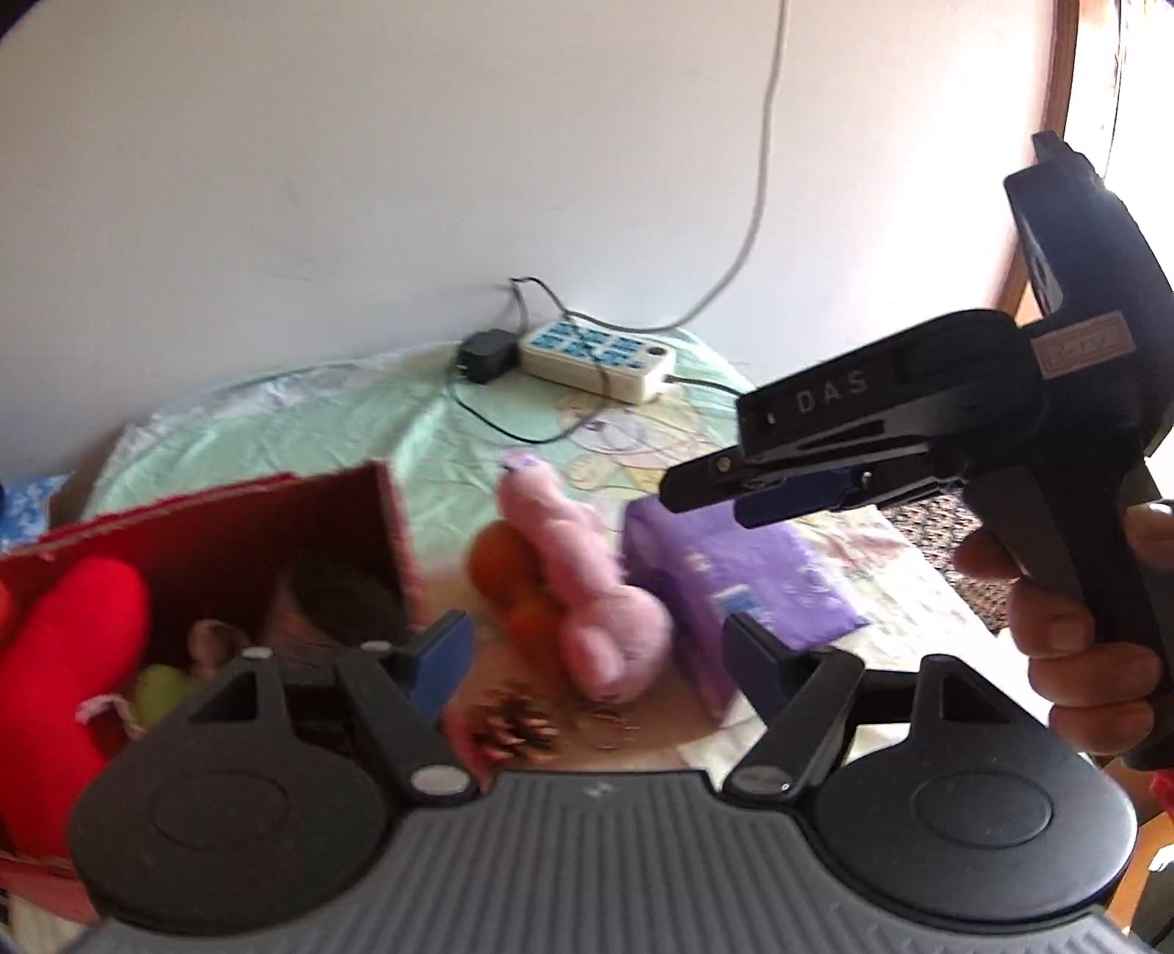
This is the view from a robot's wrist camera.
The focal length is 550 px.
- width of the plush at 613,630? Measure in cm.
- 7.8 centimeters
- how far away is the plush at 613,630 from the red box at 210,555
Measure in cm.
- 22.0 centimeters
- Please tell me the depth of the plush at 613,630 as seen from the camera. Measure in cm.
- 26.6 centimeters
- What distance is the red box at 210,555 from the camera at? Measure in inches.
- 9.2 inches
